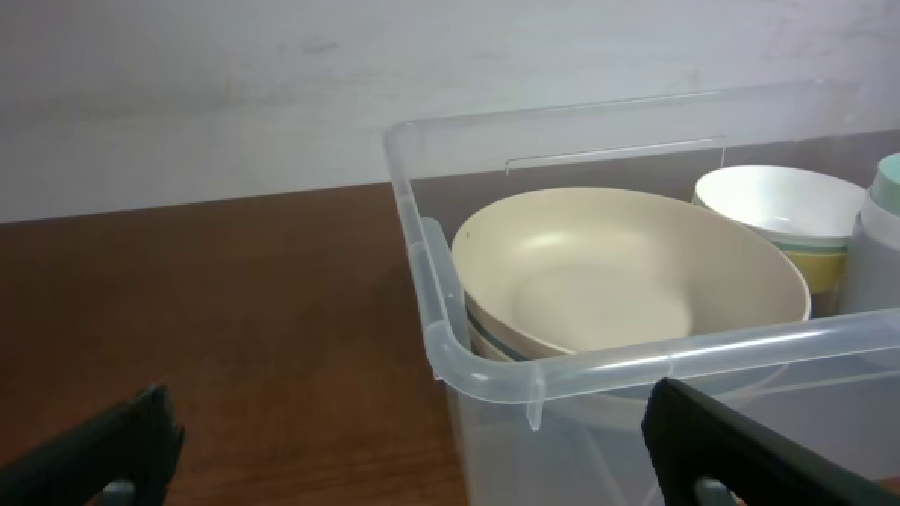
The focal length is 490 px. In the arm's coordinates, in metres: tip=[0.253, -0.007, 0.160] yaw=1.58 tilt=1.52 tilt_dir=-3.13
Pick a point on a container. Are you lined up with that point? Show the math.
Container: pixel (547, 458)
Spot straight below the gripper: below the image
Error right in the image ≈ 0.059 m
Error up in the image ≈ 0.099 m
Image right, in the arm's axes = (cos(yaw), sin(yaw)) = (cos(1.58), sin(1.58)) = (-0.009, 1.000)
Image up, in the arm's axes = (-sin(yaw), cos(yaw)) = (-1.000, -0.009)
Move = error right × image right + error up × image up = 0.059 × (-0.009, 1.000) + 0.099 × (-1.000, -0.009) = (-0.100, 0.058) m
New position = tip + move = (0.253, -0.007) + (-0.100, 0.058) = (0.153, 0.051) m
Distance to move = √((-0.100)² + 0.058²) = 0.116 m
Lined up (within 0.02 m)? 0.116 ≥ 0.02, so no
